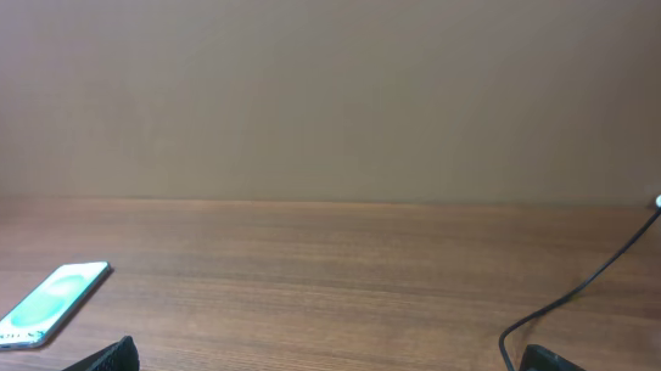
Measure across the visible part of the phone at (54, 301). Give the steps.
Physical span ≈ 14.1 cm
Edge pixels: (2, 349), (99, 261)
Span in the image = √((99 − 2)² + (349 − 261)²) = 131 px
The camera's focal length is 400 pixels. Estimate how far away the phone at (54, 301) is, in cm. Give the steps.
Depth = focal length × physical span / span in the image = 400 × 14.1 / 131 = 43.1 cm
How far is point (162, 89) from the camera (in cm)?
62.2
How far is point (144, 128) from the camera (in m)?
0.66
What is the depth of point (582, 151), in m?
0.53
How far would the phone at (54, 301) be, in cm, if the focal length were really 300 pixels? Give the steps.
Depth = focal length × physical span / span in the image = 300 × 14.1 / 131 = 32.3 cm
